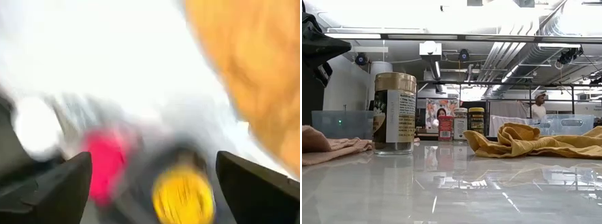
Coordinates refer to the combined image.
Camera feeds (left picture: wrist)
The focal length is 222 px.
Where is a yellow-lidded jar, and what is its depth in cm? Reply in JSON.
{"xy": [183, 200], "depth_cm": 18.5}
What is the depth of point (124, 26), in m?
0.29
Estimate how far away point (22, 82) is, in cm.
34.5
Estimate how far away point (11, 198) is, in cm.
6.2
